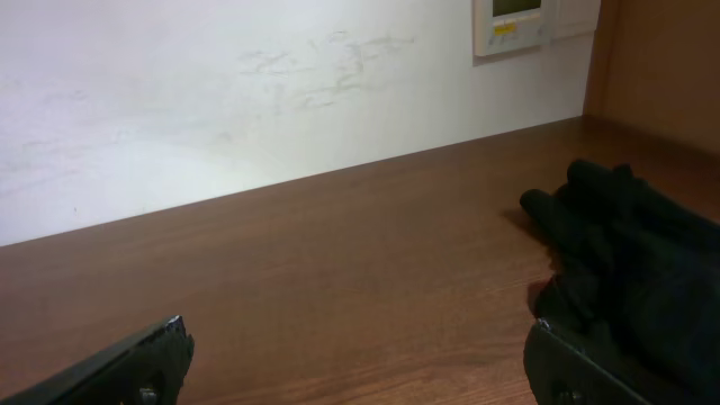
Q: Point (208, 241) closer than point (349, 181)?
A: yep
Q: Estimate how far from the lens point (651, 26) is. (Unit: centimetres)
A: 54.6
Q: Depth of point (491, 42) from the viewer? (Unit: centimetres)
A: 58.0
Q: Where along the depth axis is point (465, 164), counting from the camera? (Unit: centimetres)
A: 57.5
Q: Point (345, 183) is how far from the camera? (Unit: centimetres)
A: 58.5
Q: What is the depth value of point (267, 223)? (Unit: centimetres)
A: 51.4
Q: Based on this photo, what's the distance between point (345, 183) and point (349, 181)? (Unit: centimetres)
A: 0.7
